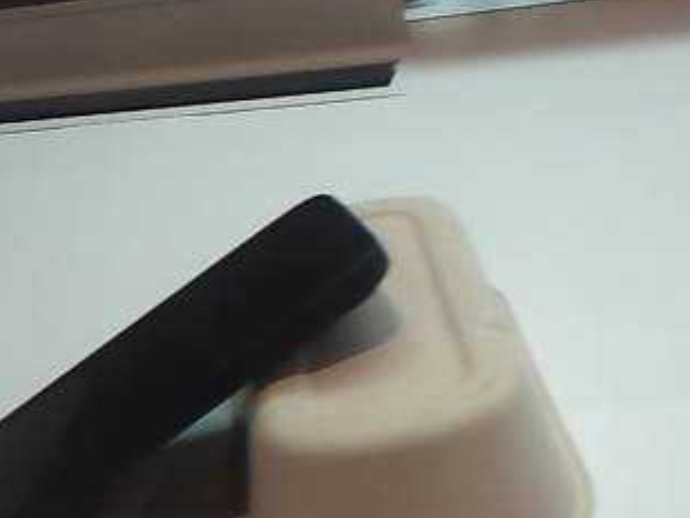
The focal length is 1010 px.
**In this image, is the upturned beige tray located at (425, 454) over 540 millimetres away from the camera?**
No

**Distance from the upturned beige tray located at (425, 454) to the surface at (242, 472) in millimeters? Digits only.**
100

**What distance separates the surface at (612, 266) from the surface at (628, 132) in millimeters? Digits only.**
142

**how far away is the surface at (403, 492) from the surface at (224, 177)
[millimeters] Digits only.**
343

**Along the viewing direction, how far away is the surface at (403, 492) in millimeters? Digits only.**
275

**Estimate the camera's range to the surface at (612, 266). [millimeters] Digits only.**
427

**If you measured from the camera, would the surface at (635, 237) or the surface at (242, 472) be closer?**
surface at (242, 472)

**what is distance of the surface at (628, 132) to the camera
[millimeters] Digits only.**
543

